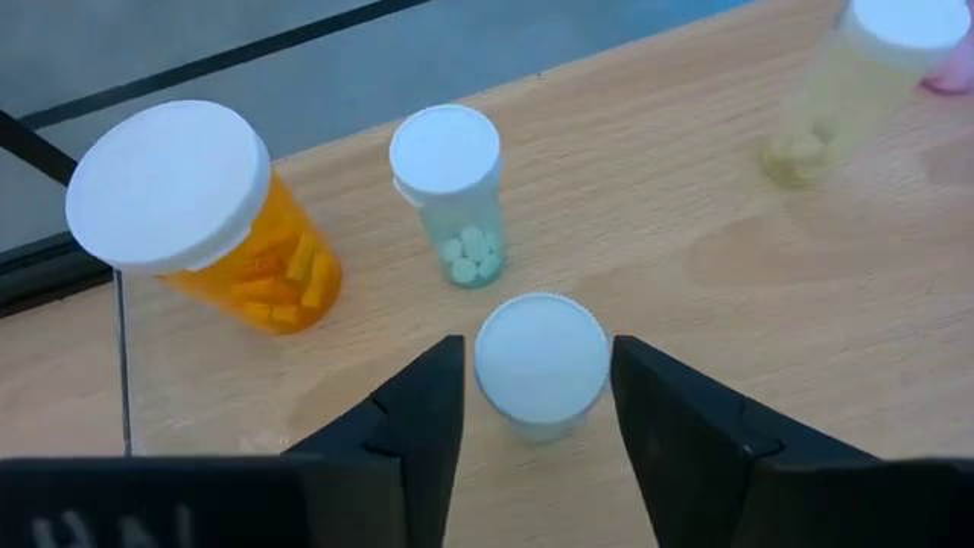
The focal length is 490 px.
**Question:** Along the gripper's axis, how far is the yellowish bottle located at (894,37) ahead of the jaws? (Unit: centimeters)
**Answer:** Approx. 3.7cm.

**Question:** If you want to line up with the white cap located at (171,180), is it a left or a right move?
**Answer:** For the white cap located at (171,180), it's left.

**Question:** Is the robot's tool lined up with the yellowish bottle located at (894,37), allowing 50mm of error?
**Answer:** no

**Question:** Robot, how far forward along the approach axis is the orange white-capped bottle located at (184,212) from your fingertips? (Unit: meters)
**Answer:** About 0.012m, forward only.

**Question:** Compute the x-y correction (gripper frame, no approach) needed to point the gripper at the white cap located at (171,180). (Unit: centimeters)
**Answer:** Shift 8.4cm left and 3.8cm up.

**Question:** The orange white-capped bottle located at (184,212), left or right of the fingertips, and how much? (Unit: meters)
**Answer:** Just about 0.079m left.

